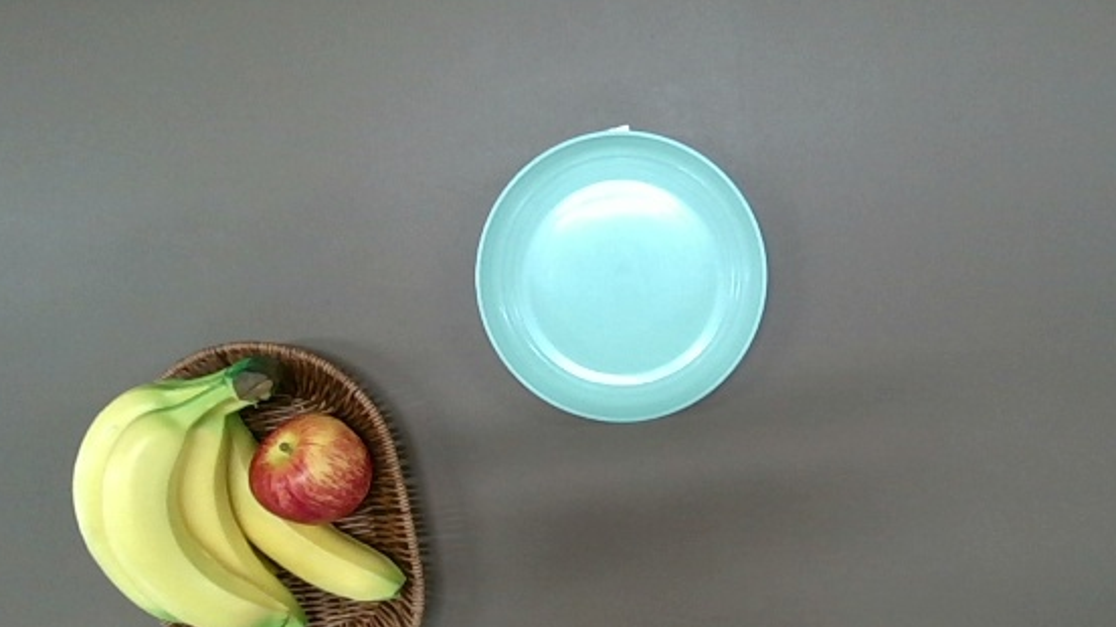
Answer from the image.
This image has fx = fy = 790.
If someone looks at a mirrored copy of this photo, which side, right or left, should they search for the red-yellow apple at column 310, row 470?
right

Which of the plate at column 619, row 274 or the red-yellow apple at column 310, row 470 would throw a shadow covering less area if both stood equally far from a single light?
the red-yellow apple

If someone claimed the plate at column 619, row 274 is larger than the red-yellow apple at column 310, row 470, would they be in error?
no

